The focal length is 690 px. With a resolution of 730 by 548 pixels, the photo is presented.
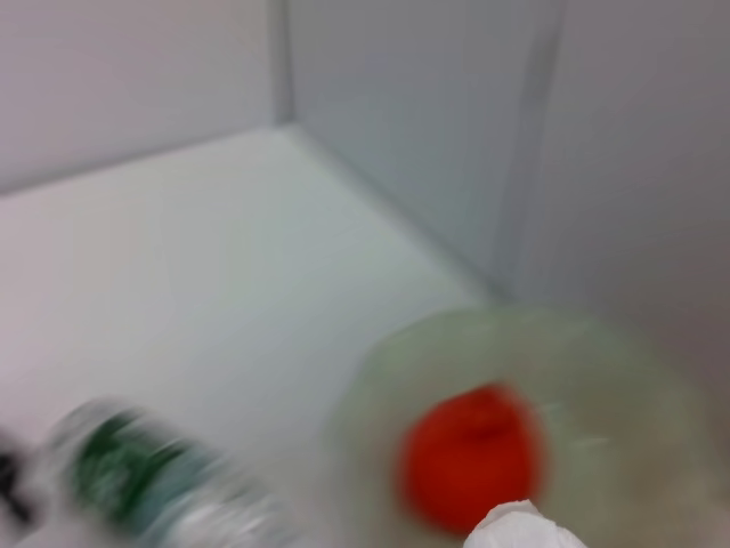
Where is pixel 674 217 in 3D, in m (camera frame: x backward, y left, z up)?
(-0.385, -0.167, 0.032)

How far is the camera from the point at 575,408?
44.9 cm

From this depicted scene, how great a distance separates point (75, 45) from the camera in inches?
26.46

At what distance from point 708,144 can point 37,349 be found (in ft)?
1.583

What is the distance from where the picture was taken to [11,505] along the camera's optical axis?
426 mm

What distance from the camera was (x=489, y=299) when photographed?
1.812 feet

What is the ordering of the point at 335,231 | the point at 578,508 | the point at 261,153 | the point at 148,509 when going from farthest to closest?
the point at 261,153, the point at 335,231, the point at 578,508, the point at 148,509

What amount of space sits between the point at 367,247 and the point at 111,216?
0.850ft

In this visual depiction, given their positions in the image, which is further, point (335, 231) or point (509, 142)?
point (335, 231)

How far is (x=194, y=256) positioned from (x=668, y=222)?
409mm

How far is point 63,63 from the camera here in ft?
2.218

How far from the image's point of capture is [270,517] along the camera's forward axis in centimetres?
41.9

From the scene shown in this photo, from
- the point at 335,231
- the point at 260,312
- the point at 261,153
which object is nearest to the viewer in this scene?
the point at 260,312

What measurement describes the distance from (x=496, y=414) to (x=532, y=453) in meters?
0.034

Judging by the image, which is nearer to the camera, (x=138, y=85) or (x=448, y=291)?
(x=448, y=291)

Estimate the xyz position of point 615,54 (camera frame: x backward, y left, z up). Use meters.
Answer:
(-0.387, -0.135, 0.123)

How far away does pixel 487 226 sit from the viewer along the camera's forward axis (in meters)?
0.526

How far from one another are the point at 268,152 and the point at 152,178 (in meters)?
0.131

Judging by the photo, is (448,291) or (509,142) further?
(448,291)

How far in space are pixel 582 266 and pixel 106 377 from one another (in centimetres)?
34.9

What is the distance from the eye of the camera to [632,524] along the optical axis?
390 mm

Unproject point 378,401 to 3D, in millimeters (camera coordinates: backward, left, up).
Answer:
(-444, -3, -81)

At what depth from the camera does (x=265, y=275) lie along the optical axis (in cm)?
60.9
